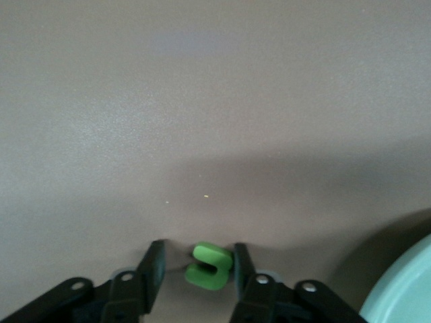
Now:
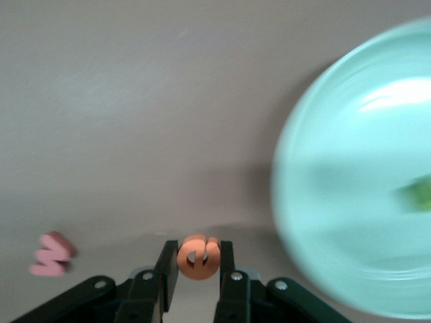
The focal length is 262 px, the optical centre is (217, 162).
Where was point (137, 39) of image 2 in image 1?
[153, 202]
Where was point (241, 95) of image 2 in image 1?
[287, 266]
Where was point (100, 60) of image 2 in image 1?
[110, 228]
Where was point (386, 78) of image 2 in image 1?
out of view
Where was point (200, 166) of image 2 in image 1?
out of view
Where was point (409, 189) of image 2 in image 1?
out of view
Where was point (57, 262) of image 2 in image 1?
out of view
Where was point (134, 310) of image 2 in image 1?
on the gripper
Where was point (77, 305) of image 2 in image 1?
on the gripper
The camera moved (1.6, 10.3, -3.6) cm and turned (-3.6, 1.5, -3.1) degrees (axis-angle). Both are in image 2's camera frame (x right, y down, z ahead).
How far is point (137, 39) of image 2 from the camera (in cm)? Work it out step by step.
Same point in image 1: (153, 202)
Lens distortion: small
Corrected for the turn = (153, 202) rotated by (3.6, -1.5, 3.1) degrees = (145, 182)
Parallax in y = 182 - 39 = 143 px
Pixels from centre = 182 - 162 = 20 px
Depth = (focal length * move down - pixels from centre * move ahead) / parallax = (262 * 10.3 - 20 * (-3.6)) / 143 = (2698.6 - (-72)) / 143 = 2770.6 / 143 = 19.4 cm
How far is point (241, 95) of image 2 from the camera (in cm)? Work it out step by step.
Same point in image 1: (287, 266)
Lens distortion: small
Corrected for the turn = (287, 266) rotated by (3.6, -1.5, 3.1) degrees = (273, 250)
Parallax in y = 250 - 95 = 155 px
Pixels from centre = 250 - 162 = 88 px
Depth = (focal length * move down - pixels from centre * move ahead) / parallax = (262 * 10.3 - 88 * (-3.6)) / 155 = (2698.6 - (-316.8)) / 155 = 3015.4 / 155 = 19.5 cm
